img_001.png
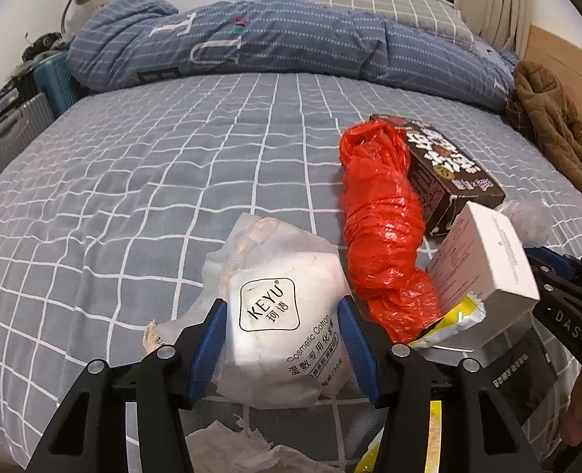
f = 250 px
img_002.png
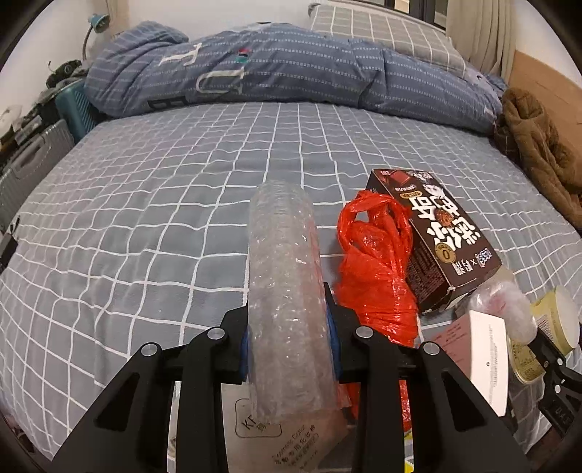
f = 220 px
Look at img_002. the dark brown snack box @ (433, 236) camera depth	15.8 centimetres
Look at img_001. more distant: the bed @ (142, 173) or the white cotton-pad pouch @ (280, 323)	the bed
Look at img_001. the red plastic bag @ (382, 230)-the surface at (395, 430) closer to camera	the surface at (395, 430)
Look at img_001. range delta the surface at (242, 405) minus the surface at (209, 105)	-28.9 centimetres
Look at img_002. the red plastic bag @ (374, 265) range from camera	13.4 centimetres
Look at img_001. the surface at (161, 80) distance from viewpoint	59.3 centimetres
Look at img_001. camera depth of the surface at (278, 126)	32.4 centimetres
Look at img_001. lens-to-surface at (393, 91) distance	56.2 centimetres
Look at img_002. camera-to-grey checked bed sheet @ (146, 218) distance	23.0 centimetres
